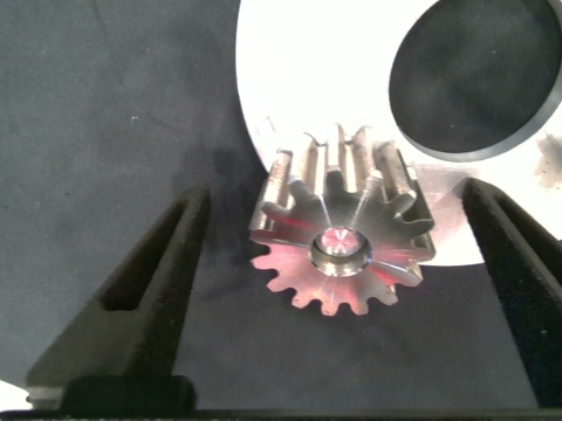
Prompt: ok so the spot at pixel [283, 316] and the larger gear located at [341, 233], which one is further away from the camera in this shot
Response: the spot at pixel [283, 316]

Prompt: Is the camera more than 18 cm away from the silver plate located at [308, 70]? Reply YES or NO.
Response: NO

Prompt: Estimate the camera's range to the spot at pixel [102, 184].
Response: 14.8 cm

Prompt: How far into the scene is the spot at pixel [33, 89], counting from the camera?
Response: 13.0 cm

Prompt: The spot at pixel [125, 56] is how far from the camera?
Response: 12.0 cm

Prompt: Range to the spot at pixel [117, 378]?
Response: 6.7 cm

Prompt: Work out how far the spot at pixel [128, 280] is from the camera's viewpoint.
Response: 8.9 cm

